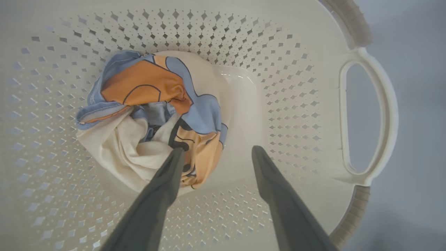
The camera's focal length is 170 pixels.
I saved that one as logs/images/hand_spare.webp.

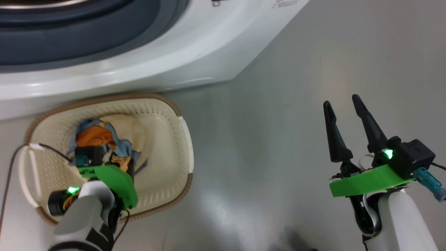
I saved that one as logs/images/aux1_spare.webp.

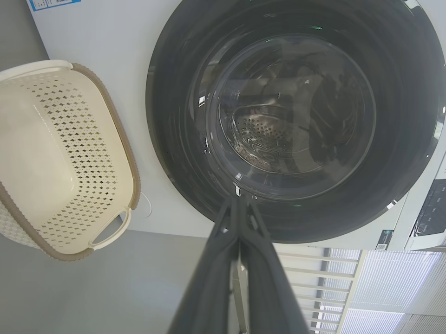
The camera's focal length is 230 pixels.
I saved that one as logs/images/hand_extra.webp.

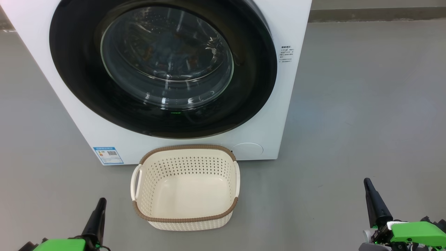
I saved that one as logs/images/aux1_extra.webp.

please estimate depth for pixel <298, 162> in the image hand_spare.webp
About 174 mm
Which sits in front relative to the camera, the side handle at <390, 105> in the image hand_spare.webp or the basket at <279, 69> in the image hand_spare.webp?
The side handle
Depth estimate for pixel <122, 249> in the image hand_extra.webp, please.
About 664 mm
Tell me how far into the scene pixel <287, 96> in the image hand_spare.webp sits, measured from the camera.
About 184 mm
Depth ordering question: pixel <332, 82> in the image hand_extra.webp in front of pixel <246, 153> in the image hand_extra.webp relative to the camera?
Yep
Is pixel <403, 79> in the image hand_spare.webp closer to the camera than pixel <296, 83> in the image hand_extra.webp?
Yep
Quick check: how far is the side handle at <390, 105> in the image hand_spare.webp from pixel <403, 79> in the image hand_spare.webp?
About 244 mm
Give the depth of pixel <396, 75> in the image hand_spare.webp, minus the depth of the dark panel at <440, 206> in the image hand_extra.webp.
-147 mm
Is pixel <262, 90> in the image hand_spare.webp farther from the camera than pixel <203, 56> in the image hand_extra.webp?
Nope
